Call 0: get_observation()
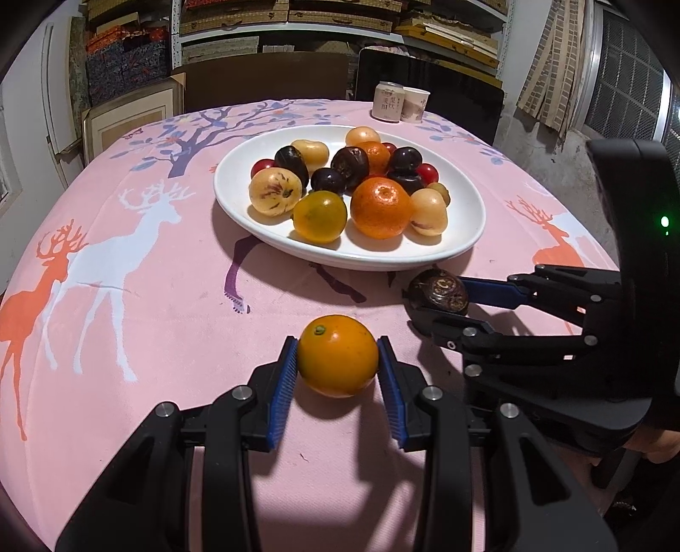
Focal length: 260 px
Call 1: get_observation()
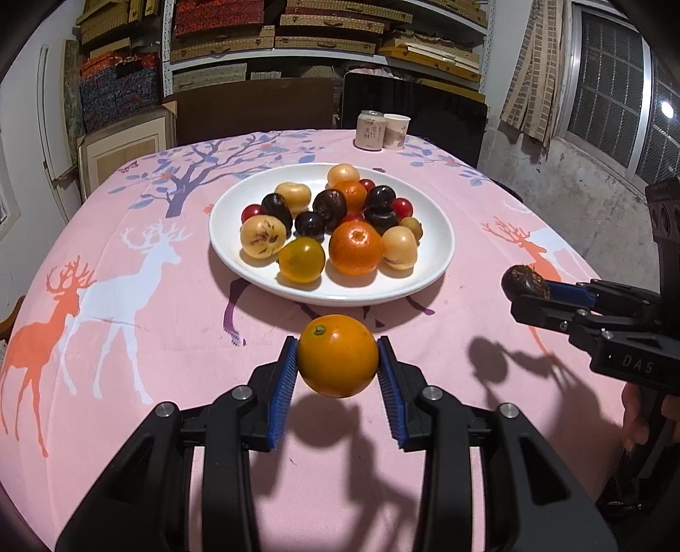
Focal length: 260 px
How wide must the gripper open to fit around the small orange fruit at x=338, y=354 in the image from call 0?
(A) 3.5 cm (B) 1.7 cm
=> (A)
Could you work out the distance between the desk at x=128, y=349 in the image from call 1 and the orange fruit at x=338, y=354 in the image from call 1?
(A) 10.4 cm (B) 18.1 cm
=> (B)
